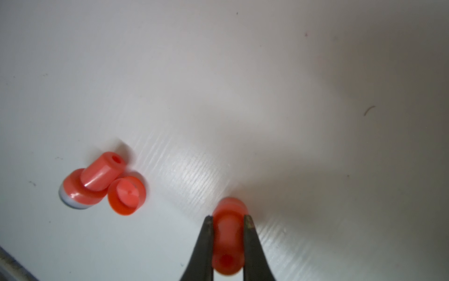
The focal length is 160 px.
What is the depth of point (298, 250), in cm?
10.7
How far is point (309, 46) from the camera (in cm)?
9.5
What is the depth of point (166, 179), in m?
0.110
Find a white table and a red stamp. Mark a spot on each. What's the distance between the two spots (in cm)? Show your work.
White table: at (267, 84), depth ≈ 9.9 cm
Red stamp: at (93, 181), depth ≈ 10.0 cm
Difference across the image ≈ 12.5 cm
Depth difference = 10.0 - 9.9 = 0.1 cm
Distance = sqrt(difference across the image^2 + depth difference^2) = sqrt(12.5^2 + 0.1^2) = 12.5 cm
